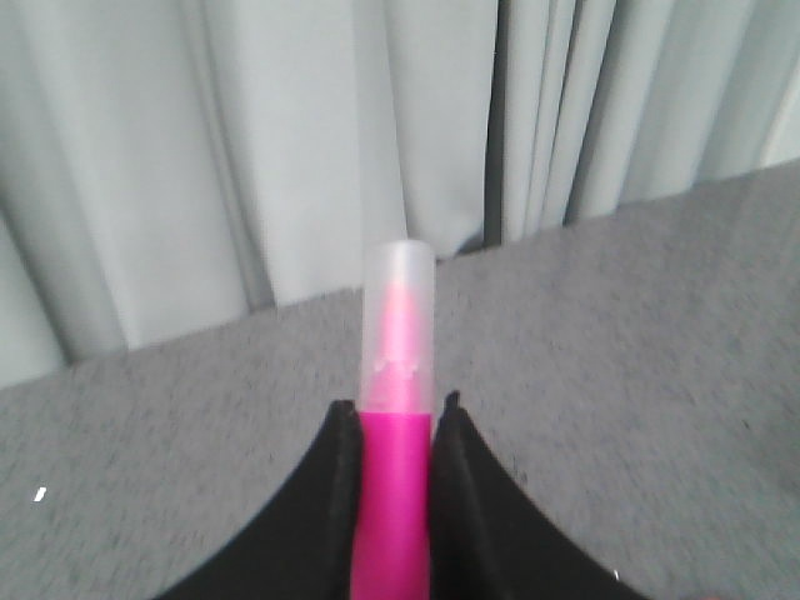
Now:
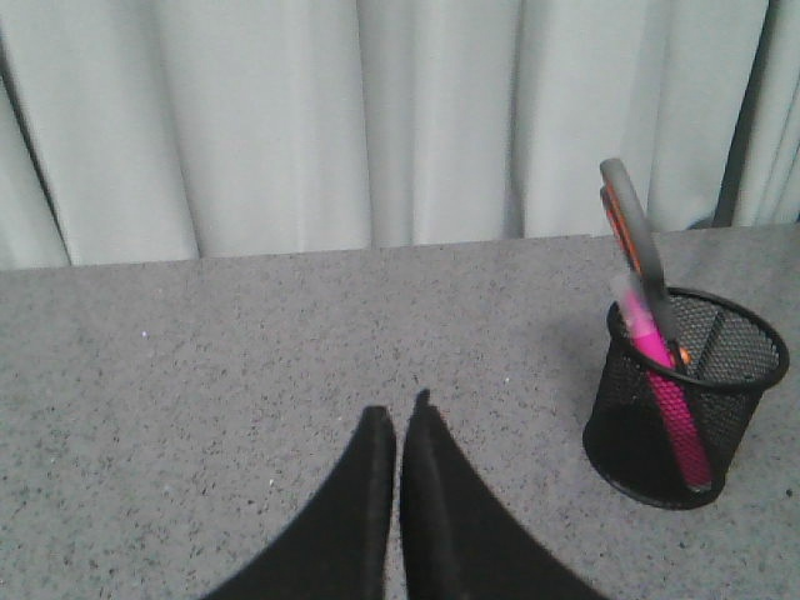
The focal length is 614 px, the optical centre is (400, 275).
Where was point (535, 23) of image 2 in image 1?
[213, 55]
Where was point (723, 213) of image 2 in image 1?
[491, 226]
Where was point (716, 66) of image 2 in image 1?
[453, 77]
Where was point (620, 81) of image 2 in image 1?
[339, 119]
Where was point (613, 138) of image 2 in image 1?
[348, 183]
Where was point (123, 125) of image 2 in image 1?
out of view
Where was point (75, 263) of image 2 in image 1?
out of view
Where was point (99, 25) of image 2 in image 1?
out of view
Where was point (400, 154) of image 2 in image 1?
[67, 245]
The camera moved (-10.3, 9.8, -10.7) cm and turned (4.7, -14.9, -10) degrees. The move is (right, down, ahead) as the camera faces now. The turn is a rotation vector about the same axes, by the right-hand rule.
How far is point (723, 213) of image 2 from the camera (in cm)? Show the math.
Same point in image 1: (491, 226)
Lens distortion: small
With the camera's turn undone = (491, 226) rotated by (-4.7, 14.9, 10) degrees = (667, 307)
Parallax in y = 307 - 213 = 94 px
Pixels from centre = 307 - 275 = 32 px
Depth = (focal length * move down - pixels from centre * move ahead) / parallax = (614 * 9.8 - 32 * (-10.7)) / 94 = (6017.2 - (-342.4)) / 94 = 6359.6 / 94 = 67.7 cm
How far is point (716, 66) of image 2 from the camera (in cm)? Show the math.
Same point in image 1: (453, 77)
Lens distortion: small
With the camera's turn undone = (453, 77) rotated by (-4.7, 14.9, 10) degrees = (649, 147)
Parallax in y = 147 - 66 = 81 px
Pixels from centre = 147 - 275 = -128 px
Depth = (focal length * move down - pixels from centre * move ahead) / parallax = (614 * 9.8 - (-128) * (-10.7)) / 81 = (6017.2 - 1369.6) / 81 = 4647.6 / 81 = 57.4 cm
